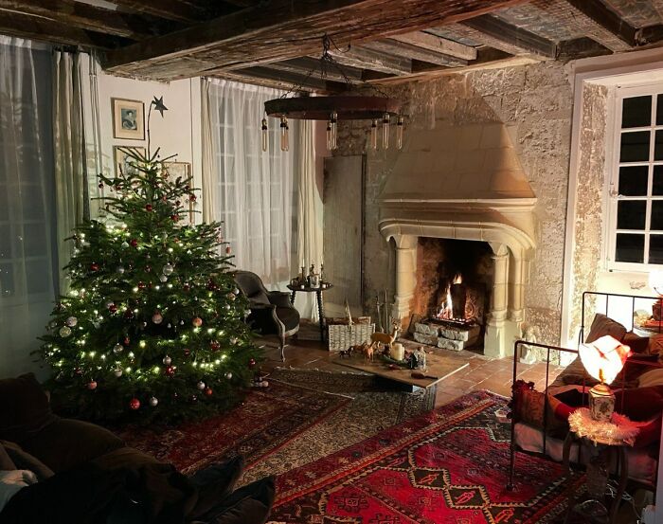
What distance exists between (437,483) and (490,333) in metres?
2.74

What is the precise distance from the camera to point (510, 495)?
3.32 meters

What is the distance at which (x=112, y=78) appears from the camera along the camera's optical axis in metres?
5.15

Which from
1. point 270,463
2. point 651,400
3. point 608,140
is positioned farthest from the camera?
point 608,140

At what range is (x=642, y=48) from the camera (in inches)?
191

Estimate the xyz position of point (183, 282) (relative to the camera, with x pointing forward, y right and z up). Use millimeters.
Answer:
(4387, -1133, -159)

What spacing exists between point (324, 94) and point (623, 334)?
4.38 meters

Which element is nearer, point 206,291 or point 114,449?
point 114,449

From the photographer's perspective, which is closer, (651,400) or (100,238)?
(651,400)

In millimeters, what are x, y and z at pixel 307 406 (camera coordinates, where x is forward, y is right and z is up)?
(4621, -195, -1167)

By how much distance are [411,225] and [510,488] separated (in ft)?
11.3

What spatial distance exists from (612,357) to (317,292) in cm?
402

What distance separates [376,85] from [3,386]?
5.01 m

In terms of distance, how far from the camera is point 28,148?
479 cm

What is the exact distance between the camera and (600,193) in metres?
5.59

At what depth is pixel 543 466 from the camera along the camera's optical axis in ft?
12.0

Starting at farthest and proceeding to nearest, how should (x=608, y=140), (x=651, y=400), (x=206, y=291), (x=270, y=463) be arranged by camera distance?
(x=608, y=140) → (x=206, y=291) → (x=270, y=463) → (x=651, y=400)

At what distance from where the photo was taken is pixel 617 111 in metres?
5.45

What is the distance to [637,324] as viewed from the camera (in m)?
4.79

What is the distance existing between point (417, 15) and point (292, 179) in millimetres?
4082

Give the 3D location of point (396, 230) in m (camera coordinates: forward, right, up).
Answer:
(6.52, 0.74, 0.35)

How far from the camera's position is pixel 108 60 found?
16.0 feet

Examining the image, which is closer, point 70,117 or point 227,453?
point 227,453
